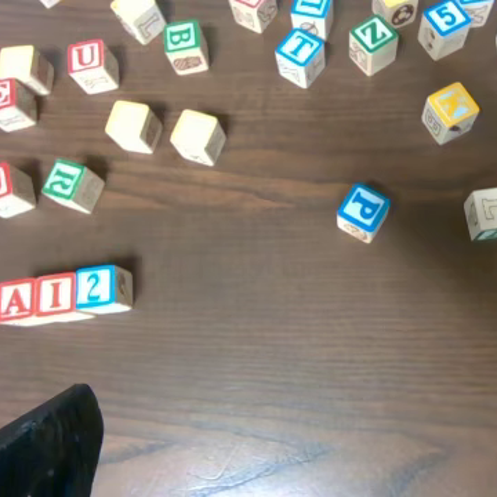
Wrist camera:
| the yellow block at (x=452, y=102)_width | 2.9 cm |
